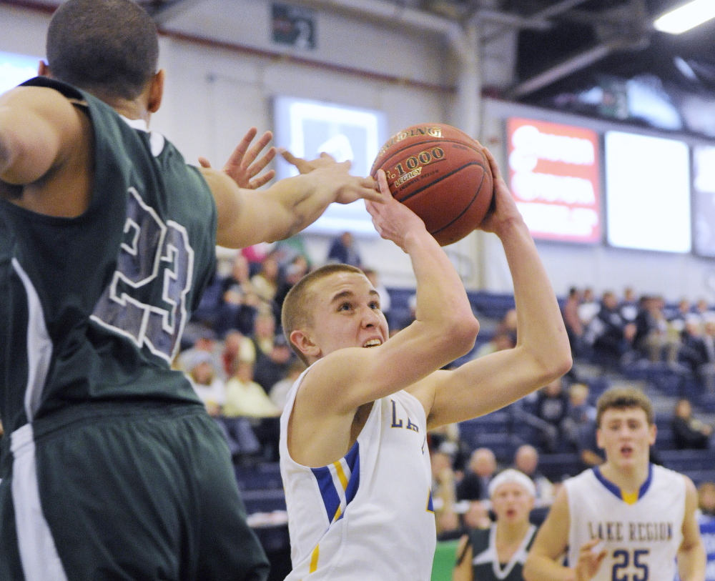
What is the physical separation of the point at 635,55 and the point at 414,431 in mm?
16468

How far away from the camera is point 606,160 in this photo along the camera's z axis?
61.6ft

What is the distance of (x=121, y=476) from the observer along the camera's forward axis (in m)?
1.66

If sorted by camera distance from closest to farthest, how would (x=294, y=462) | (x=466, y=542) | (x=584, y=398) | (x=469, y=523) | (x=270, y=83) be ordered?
(x=294, y=462) < (x=466, y=542) < (x=469, y=523) < (x=584, y=398) < (x=270, y=83)

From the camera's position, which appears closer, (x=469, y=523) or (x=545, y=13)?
(x=469, y=523)

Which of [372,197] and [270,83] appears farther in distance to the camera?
[270,83]

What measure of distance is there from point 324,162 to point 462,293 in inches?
23.5

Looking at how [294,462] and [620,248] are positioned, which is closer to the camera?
[294,462]

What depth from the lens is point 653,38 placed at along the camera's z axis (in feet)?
55.4

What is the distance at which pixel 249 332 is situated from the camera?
1099 cm

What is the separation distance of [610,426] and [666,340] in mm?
12682

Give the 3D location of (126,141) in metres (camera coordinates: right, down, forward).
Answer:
(-0.46, -0.30, 1.79)

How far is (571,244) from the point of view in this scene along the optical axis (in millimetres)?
18375

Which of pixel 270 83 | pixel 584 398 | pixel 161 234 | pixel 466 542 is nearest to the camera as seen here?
pixel 161 234

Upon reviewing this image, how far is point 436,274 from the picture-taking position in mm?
2518

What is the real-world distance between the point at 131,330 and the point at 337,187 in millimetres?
916

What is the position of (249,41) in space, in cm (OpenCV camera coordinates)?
(-183, -423, 1520)

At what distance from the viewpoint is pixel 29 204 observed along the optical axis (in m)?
1.66

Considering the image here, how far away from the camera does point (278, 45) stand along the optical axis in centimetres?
1535

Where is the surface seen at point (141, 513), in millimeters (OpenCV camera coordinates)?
(-399, 413, 1662)

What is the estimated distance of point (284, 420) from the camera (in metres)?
2.68

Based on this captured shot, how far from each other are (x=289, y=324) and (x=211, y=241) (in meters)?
1.07

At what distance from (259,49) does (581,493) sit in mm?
12012
